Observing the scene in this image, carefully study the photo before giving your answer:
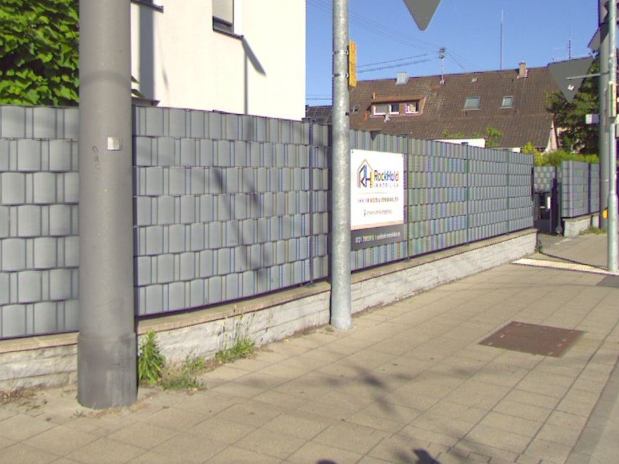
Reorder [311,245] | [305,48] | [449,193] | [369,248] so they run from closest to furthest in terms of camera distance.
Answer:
[311,245], [369,248], [449,193], [305,48]

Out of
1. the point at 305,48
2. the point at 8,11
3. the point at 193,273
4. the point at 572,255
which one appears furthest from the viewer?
the point at 305,48

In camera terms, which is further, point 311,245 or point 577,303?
point 577,303

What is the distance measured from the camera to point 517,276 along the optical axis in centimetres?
1073

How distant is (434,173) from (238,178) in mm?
4645

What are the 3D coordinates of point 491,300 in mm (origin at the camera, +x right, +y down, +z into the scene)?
(1991, 725, 8436)

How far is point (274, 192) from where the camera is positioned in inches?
234

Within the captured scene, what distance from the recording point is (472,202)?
11.1m

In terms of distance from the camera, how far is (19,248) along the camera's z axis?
166 inches

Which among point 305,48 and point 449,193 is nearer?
point 449,193

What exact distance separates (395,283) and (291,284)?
2040 millimetres

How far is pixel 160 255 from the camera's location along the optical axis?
4.89 metres

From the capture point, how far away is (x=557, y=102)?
48.7 meters

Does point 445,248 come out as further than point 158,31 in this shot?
No

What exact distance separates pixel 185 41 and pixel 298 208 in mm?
7239

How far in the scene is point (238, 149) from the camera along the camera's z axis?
5479mm

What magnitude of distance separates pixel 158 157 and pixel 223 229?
831 millimetres

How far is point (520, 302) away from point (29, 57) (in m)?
5.79

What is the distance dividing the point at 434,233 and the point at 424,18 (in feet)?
12.6

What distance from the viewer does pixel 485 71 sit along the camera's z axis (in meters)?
63.4

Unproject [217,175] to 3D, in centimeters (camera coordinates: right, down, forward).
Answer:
(-69, -41, 530)

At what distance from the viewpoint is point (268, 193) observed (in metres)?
5.86

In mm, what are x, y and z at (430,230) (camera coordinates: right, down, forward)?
(1518, -28, 9495)
